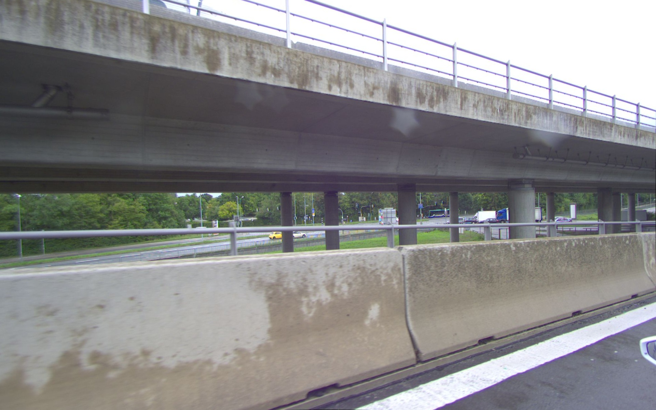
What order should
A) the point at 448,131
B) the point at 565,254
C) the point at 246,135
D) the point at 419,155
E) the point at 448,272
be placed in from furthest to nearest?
the point at 419,155 → the point at 448,131 → the point at 246,135 → the point at 565,254 → the point at 448,272

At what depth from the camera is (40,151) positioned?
6.98m

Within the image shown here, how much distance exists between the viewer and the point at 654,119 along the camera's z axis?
1550 centimetres

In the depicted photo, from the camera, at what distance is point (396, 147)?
11867 millimetres

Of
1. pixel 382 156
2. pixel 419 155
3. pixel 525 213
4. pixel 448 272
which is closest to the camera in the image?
pixel 448 272

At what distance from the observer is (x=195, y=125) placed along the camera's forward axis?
27.3 feet

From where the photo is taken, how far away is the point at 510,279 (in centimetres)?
415

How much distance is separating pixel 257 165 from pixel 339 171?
3018 millimetres

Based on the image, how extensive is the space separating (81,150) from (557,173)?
20.4m

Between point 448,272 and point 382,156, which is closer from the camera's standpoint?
point 448,272

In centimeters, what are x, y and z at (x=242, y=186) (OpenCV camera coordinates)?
(-641, -151, 2460)

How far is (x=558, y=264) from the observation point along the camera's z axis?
189 inches

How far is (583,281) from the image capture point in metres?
5.11

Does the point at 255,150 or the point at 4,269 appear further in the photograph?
the point at 4,269

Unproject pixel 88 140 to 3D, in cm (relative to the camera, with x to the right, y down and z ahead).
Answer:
(-531, -141, 739)

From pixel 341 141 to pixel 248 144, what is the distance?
118 inches

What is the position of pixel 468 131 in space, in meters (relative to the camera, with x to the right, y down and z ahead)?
(4.51, -2.40, 10.98)

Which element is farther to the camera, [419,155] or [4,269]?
[4,269]

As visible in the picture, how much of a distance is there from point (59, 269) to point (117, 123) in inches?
1891

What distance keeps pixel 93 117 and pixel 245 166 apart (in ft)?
12.3

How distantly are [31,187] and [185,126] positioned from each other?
16568 mm

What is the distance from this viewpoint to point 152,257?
49559 mm

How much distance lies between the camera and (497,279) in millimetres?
4005
